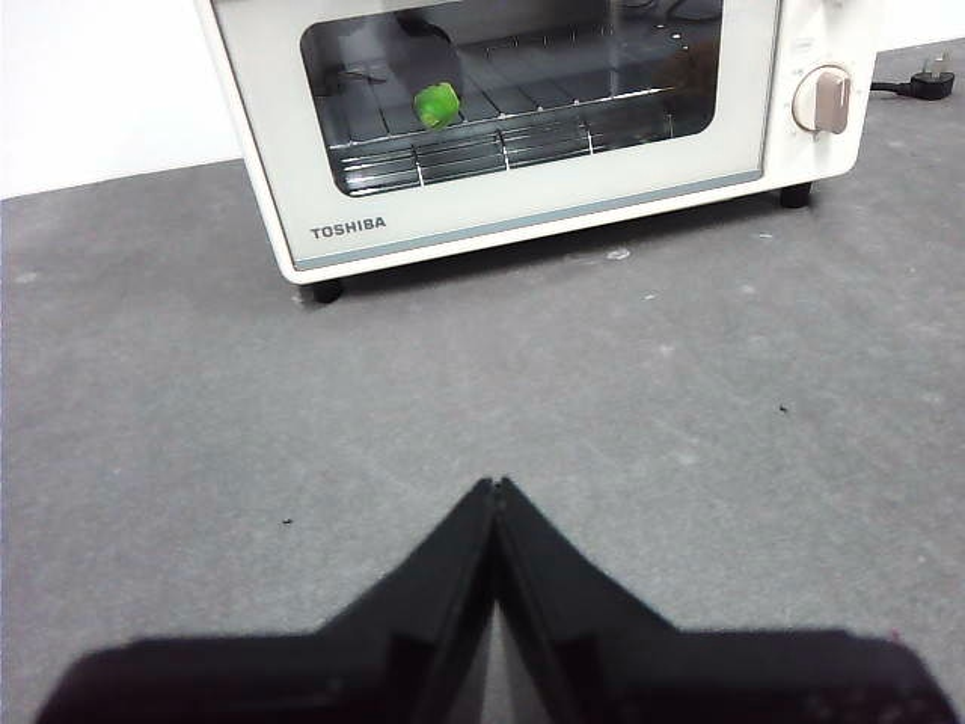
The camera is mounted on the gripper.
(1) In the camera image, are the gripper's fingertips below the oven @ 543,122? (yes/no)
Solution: Yes.
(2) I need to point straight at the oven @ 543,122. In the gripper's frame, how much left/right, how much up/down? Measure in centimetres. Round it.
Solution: Move the gripper 3 centimetres right and 6 centimetres up.
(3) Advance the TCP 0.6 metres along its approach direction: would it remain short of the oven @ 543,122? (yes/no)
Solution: no
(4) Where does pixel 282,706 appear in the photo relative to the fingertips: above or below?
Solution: Pixel 282,706 appears below the fingertips in the photo.
